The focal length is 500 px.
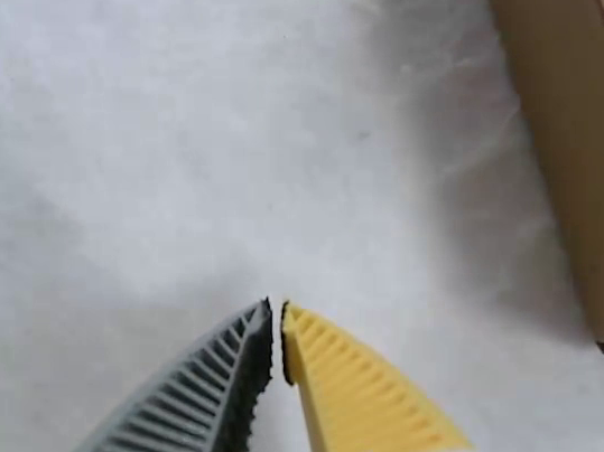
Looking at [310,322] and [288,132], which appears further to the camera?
[288,132]

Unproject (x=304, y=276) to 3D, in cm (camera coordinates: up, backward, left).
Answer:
(-1.7, -17.0, -0.1)

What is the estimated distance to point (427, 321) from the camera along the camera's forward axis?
16.6 cm

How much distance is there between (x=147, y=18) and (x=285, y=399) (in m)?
0.146

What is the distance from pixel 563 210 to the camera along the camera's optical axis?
16.7 cm

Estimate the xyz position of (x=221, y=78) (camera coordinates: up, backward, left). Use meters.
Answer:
(0.054, -0.185, 0.030)

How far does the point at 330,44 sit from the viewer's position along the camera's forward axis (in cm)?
18.7

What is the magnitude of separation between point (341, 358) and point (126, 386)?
8.6 cm

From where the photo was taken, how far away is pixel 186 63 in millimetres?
187

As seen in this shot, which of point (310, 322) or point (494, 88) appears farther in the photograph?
point (494, 88)

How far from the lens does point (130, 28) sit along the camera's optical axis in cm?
18.9

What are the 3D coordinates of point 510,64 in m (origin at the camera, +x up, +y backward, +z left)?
(0.059, -0.185, -0.076)

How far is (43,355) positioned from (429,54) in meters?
0.170

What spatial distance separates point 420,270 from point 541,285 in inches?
1.56

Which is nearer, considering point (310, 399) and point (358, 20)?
point (310, 399)

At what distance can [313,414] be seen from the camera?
99mm

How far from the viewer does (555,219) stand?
17.0cm

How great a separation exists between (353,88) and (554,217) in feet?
0.269

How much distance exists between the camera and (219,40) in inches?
7.40

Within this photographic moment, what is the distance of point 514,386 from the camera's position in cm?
16.1

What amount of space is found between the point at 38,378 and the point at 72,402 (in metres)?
0.014
